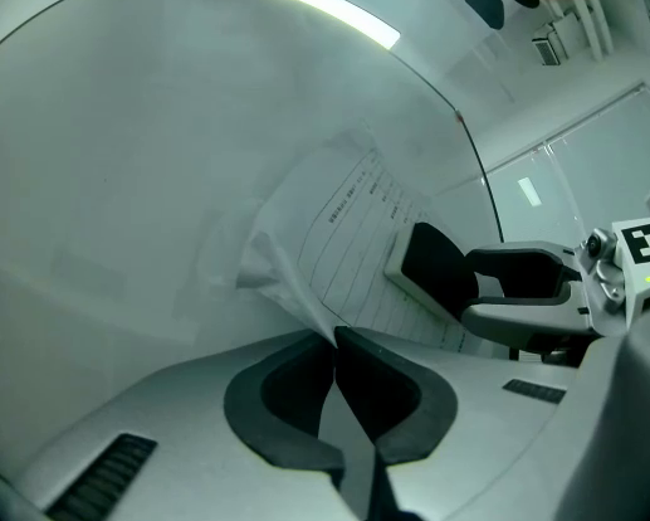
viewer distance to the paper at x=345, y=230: 14.4 cm
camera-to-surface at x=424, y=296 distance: 15.1 cm
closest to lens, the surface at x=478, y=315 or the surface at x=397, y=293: The surface at x=478, y=315
